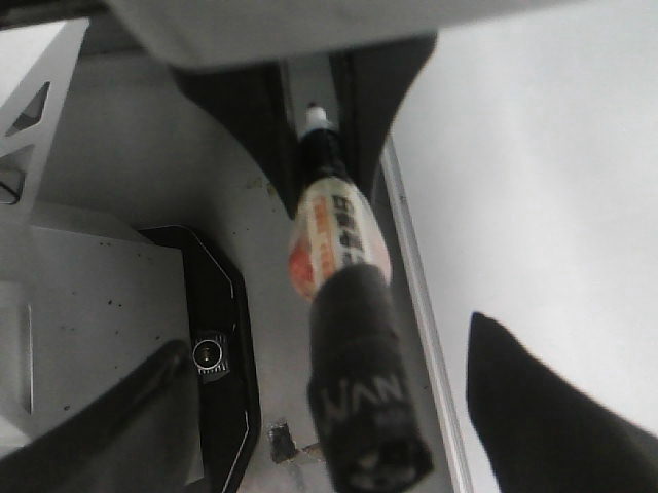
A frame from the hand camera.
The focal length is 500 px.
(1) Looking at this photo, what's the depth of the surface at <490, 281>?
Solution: The depth is 364 millimetres.
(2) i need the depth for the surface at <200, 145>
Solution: Roughly 1176 millimetres.
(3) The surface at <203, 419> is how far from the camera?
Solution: Close to 869 millimetres.
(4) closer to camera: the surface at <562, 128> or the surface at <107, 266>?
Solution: The surface at <562, 128> is in front.
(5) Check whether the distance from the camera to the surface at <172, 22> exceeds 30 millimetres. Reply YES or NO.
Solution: YES
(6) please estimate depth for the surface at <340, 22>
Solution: It's 70 millimetres away.
